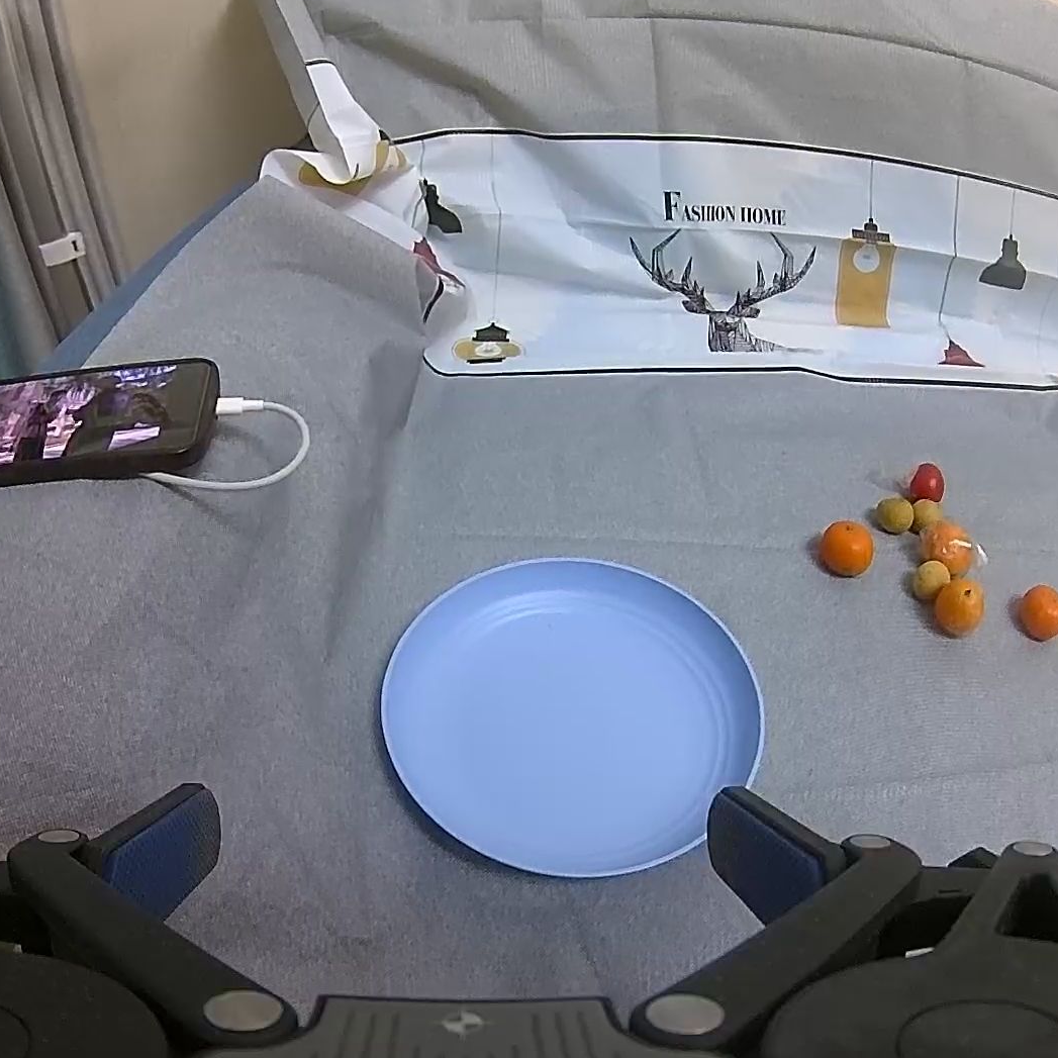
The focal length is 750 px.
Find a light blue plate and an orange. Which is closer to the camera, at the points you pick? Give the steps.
Light blue plate: at (571, 712), depth: about 39.9 cm
Orange: at (846, 544), depth: about 45.9 cm
Depths: 39.9 < 45.9
Answer: light blue plate
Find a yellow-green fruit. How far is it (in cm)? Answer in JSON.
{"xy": [931, 576], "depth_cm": 44.0}
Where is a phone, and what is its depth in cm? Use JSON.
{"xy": [116, 420], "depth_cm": 31.2}
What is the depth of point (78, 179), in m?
0.777
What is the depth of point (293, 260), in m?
0.449
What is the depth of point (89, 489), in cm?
29.8
